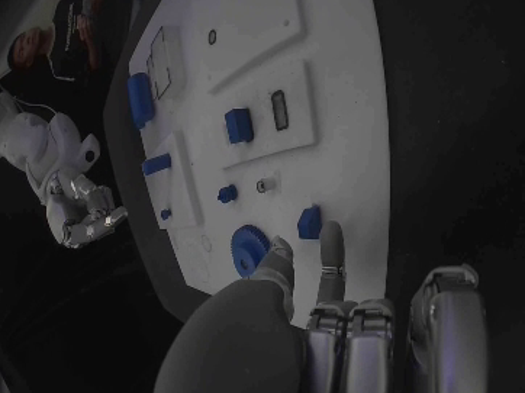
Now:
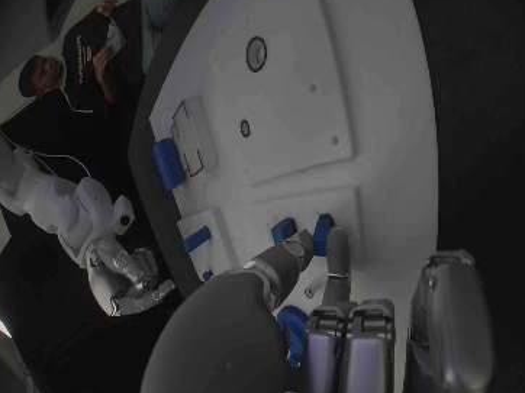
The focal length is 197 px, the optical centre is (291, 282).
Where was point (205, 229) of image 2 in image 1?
[166, 156]
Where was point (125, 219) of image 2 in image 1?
[90, 155]
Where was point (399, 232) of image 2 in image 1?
[349, 98]
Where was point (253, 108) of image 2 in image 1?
[221, 19]
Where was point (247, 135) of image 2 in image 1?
[213, 42]
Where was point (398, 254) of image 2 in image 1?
[350, 122]
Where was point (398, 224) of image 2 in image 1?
[347, 89]
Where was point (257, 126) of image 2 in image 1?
[222, 32]
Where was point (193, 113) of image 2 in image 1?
[169, 38]
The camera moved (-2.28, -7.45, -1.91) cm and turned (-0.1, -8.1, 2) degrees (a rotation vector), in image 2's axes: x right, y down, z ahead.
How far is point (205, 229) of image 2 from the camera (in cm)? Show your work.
In image 1: (166, 156)
Lens distortion: too large to triangulate
Depth ~ 25.5 cm
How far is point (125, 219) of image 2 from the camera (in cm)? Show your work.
In image 1: (90, 155)
Lens distortion: too large to triangulate
Depth ~ 27.5 cm
